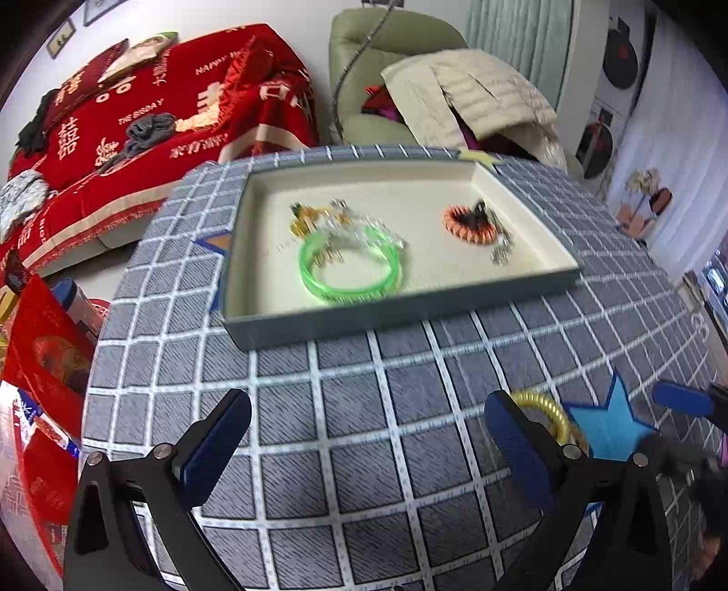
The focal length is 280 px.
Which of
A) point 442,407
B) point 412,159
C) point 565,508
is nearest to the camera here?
point 565,508

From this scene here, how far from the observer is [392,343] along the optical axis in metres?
0.18

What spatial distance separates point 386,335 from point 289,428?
86mm

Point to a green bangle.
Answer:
(350, 268)

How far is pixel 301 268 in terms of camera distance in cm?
19.9

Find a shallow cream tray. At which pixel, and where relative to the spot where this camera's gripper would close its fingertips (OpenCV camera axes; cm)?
(318, 314), offset (-2.7, -3.3, 2.5)

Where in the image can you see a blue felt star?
(608, 425)

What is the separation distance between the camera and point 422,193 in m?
0.30

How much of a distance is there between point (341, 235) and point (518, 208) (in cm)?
20.6

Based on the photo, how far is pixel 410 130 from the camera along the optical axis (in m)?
0.61

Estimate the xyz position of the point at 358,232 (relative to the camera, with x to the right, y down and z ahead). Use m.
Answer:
(-0.008, -0.066, 0.230)

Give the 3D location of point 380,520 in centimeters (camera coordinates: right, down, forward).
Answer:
(0.7, 10.8, 11.5)

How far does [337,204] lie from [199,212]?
167 millimetres

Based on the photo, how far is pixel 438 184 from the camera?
0.33 meters

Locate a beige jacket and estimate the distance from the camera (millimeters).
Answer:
(464, 91), 520 millimeters

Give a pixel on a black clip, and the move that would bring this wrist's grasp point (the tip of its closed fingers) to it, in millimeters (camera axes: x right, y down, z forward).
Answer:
(469, 221), offset (97, -120, 115)

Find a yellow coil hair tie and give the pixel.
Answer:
(546,409)

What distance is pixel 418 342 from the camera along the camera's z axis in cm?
18.4

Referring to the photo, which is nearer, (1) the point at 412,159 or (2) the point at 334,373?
(2) the point at 334,373

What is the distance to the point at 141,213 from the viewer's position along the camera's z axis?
2.520ft

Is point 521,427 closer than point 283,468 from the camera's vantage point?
Yes

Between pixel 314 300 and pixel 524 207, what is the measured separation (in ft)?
0.81

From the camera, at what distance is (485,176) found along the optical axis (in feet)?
1.02
